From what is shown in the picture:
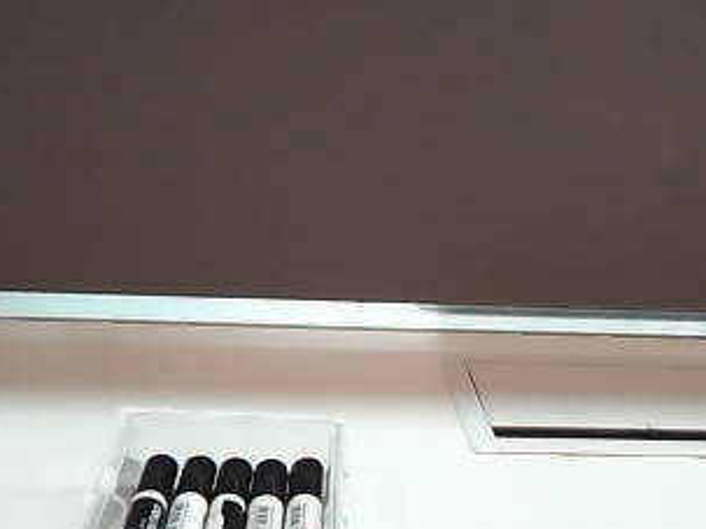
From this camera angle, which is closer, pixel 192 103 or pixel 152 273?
pixel 192 103

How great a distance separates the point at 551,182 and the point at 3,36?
0.307 m

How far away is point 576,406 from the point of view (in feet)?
1.881

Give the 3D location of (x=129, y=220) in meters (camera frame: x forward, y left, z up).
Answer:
(0.606, 0.127, 0.025)

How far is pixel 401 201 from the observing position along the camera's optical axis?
0.610 m

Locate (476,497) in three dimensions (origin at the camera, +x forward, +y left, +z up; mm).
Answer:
(478, -57, -107)

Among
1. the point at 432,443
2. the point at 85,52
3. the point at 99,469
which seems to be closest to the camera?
the point at 99,469

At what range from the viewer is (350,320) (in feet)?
2.148

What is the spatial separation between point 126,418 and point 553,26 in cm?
30.4

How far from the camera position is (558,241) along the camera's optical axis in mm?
626

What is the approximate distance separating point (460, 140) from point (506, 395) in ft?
0.475

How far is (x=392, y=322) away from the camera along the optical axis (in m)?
0.660

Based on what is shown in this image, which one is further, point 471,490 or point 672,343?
point 672,343

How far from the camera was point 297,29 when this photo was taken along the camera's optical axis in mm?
566

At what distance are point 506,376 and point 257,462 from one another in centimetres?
19.4

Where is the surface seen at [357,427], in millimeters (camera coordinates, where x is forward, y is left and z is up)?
(536, -2, -83)

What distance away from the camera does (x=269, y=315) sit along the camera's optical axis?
0.650 metres

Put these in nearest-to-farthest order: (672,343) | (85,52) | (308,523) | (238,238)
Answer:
(308,523) < (85,52) < (238,238) < (672,343)

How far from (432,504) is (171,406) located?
15.5 centimetres

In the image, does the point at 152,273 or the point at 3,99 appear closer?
the point at 3,99

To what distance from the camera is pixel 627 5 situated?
1.869 feet

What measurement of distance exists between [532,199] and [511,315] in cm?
9.2

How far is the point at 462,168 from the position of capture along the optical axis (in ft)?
1.981
